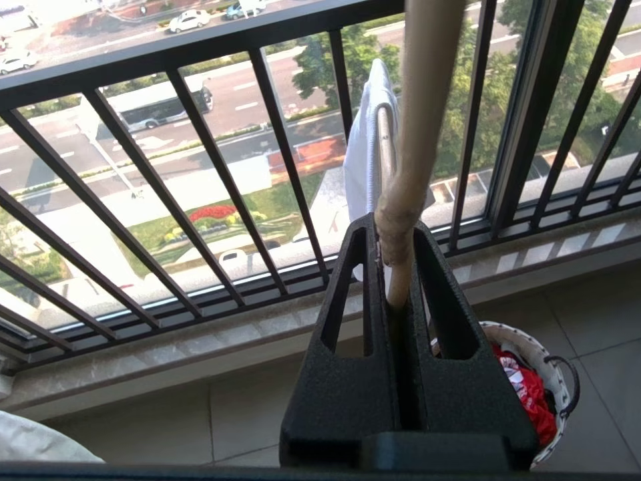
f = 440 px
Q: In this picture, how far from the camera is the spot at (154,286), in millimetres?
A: 1034 millimetres, roughly.
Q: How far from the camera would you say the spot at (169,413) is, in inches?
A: Close to 48.4 inches.
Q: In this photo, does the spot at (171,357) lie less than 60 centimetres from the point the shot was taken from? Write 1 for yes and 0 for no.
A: 0
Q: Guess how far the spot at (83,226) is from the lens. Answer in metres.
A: The depth is 0.827 metres.
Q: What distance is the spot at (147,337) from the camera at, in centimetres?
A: The camera is 109.5 centimetres from the spot at (147,337).
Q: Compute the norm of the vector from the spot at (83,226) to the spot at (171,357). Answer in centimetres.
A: It's about 40.7 centimetres.
